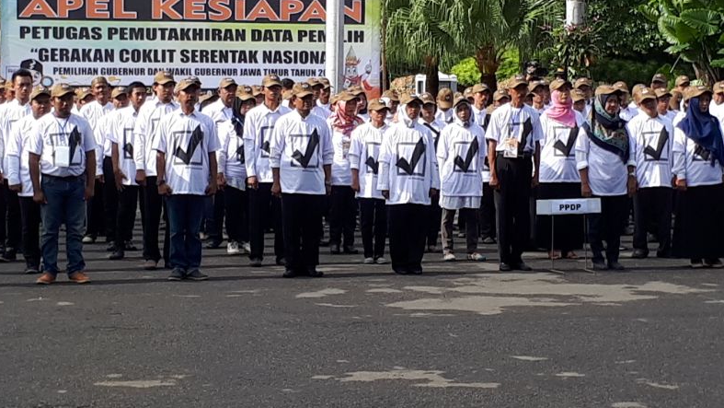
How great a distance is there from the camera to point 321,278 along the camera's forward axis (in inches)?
595

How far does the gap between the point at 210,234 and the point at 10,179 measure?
11.7ft

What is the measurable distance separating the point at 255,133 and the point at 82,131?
2.95m

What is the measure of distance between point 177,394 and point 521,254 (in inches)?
304

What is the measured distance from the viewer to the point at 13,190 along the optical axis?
1623 cm

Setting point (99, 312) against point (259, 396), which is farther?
point (99, 312)

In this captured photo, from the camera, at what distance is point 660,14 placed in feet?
90.9

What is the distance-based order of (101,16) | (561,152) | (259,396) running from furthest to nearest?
(101,16) → (561,152) → (259,396)

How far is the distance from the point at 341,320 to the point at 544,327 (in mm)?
1598

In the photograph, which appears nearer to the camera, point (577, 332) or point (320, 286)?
point (577, 332)

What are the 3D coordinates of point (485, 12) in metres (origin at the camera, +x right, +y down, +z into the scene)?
(3.10, -4.81, 37.62)

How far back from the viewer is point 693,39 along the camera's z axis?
25.1 m

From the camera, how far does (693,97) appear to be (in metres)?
16.9

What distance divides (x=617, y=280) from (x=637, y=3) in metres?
20.6

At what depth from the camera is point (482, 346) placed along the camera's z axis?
10.7m

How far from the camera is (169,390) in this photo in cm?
903

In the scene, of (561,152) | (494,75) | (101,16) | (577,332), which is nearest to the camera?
(577,332)

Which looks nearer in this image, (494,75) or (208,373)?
(208,373)

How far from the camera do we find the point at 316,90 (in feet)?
54.9

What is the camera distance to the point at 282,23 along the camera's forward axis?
2367cm

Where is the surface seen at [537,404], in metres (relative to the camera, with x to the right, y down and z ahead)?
(1.01, 1.16, 8.72)

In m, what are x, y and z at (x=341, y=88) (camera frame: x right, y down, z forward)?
(-0.30, -1.72, 22.35)

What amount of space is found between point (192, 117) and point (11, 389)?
20.8ft
